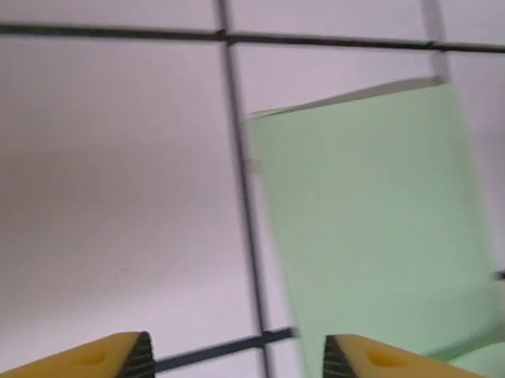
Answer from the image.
left or right from the jaws to the paper at 373,235: Right
the paper at 373,235 offset from fingertips along pointing direction: 8.8 centimeters
